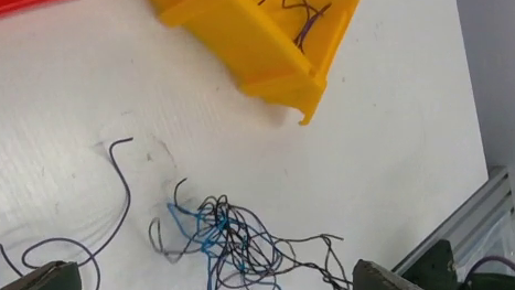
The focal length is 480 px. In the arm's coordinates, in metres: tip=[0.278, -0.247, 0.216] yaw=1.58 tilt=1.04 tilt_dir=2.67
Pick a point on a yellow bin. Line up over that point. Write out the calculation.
Yellow bin: pixel (243, 21)
Going straight down, the gripper lands at: (27, 240)
Offset right in the image ≈ 0.118 m
Offset up in the image ≈ 0.146 m
Image right, in the arm's axes = (cos(yaw), sin(yaw)) = (cos(1.58), sin(1.58)) = (-0.009, 1.000)
Image up, in the arm's axes = (-sin(yaw), cos(yaw)) = (-1.000, -0.009)
Move = offset right · image right + offset up · image up = 0.118 · (-0.009, 1.000) + 0.146 · (-1.000, -0.009) = (-0.147, 0.117) m
Target = tip + move = (0.278, -0.247) + (-0.147, 0.117) = (0.131, -0.130) m
Length of the move = √((-0.147)² + 0.117²) = 0.188 m
Already lined up (within 0.02 m)? 0.188 ≥ 0.02, so no
